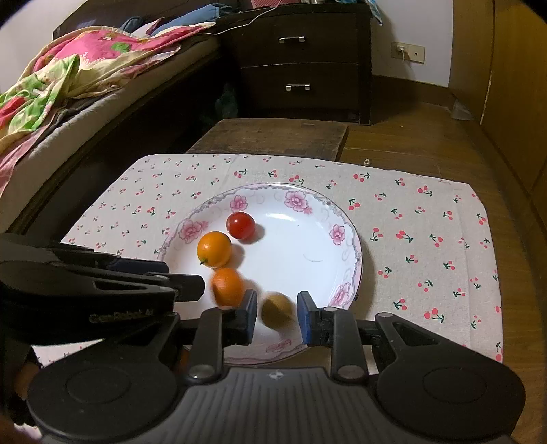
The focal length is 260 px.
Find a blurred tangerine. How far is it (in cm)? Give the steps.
Location: (226, 286)
Edges: (210, 287), (245, 287)
Size in pixels = 245 - 210 = 35 px
Actual size ≈ 2.7 cm
Distance = focal length × actual size / size in pixels = 260 × 2.7 / 35 = 20.1 cm
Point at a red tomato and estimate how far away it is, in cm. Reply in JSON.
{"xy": [241, 225], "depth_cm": 24.4}
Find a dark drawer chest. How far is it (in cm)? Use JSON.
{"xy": [301, 61], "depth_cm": 76.5}
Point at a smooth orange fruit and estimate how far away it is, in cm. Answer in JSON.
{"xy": [214, 248], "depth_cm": 22.5}
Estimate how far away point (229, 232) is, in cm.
24.6
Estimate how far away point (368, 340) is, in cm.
8.7
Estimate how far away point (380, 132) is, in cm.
87.7
